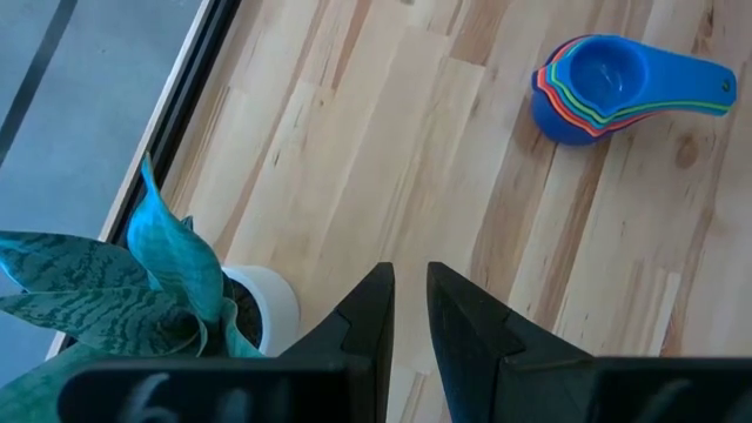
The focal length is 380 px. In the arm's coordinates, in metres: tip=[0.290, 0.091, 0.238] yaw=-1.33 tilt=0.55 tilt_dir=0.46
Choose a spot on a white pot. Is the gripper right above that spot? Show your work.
White pot: pixel (270, 289)
Going straight down, the gripper lands at: (426, 286)
Gap right in the image ≈ -0.132 m
Gap up in the image ≈ -0.004 m
Image right, in the arm's axes = (cos(yaw), sin(yaw)) = (cos(-1.33), sin(-1.33)) = (0.238, -0.971)
Image up, in the arm's axes = (-sin(yaw), cos(yaw)) = (0.971, 0.238)
Move = gap right × image right + gap up × image up = -0.132 × (0.238, -0.971) + (-0.004) × (0.971, 0.238) = (-0.035, 0.127) m
Goal = tip + move = (0.290, 0.091) + (-0.035, 0.127) = (0.255, 0.218) m
Distance to move = √((-0.035)² + 0.127²) = 0.132 m
Lined up (within 0.02 m)? 0.132 ≥ 0.02, so no
